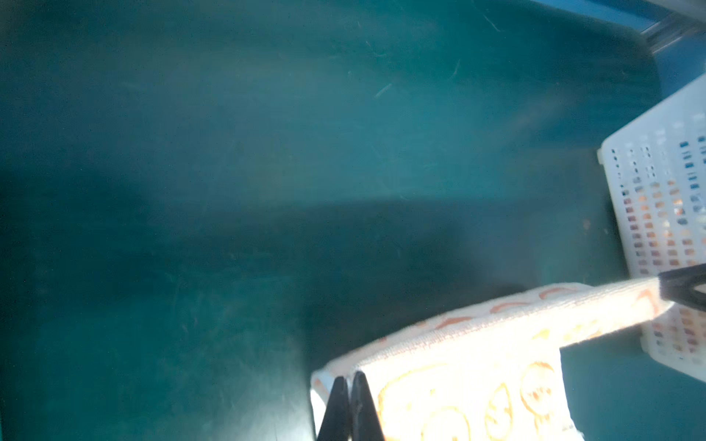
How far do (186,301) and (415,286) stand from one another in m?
0.168

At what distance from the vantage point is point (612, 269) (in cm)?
30.7

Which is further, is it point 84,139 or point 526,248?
point 526,248

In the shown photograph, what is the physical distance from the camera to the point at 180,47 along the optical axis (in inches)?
6.68

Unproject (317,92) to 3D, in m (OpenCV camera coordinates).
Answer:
(-0.027, -0.103, 0.200)

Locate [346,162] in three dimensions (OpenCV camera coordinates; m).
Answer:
(-0.003, -0.050, 0.202)

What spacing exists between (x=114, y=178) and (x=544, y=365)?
0.353 meters

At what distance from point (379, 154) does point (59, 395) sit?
0.244m

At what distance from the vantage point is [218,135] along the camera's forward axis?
17.1 cm

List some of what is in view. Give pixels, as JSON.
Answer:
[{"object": "towel", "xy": [477, 362]}]

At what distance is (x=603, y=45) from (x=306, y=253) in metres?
0.509

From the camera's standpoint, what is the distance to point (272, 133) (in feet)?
0.605

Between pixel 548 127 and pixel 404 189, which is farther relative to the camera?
pixel 548 127

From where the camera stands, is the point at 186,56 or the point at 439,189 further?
the point at 439,189

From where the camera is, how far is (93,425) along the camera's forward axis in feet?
0.442

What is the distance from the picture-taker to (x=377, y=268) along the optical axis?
20.1cm

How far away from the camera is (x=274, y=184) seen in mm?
181

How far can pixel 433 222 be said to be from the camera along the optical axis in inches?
8.81
